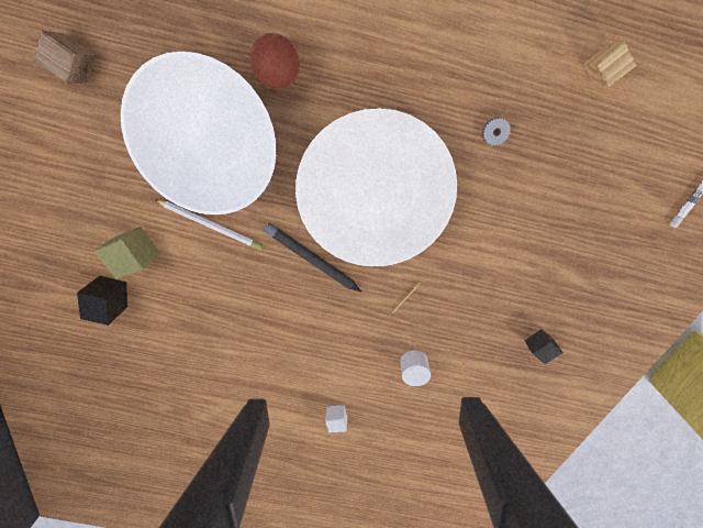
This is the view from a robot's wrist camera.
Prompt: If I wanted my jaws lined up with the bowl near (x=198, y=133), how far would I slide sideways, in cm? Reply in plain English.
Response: The side offset from the fingertips to the bowl near (x=198, y=133) works out to 16.5 cm to the left.

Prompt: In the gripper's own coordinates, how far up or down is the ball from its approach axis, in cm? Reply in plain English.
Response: To bring the jaws onto the ball vertically in the wrist view, the gripper should travel 13.9 cm up.

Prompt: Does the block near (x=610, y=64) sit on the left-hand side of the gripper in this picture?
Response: Nope

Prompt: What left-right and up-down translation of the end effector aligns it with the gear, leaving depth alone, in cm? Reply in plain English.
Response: The horizontal and vertical correction to target the gear is 12.8 cm to the right and 8.8 cm up.

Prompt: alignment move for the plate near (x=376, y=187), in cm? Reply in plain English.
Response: For a straight-on approach to the plate near (x=376, y=187), shift the end effector 1.8 cm to the right and 2.8 cm up.

